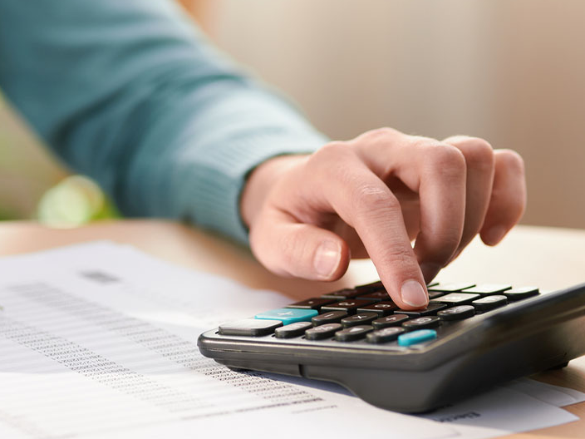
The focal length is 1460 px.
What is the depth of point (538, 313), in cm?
45.9
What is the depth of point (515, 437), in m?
0.438
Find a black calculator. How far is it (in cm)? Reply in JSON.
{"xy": [432, 335], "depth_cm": 45.1}
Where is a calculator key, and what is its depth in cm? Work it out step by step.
Pixel: (287, 314)
Edge pixels: (256, 315), (317, 313)
Apparent size = √((317 - 256)² + (315 - 313)²) = 61 px
Real size ≈ 2.1 cm
Depth = focal length × real size / apparent size = 1460 × 2.1 / 61 = 50.3 cm
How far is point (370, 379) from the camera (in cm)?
45.3
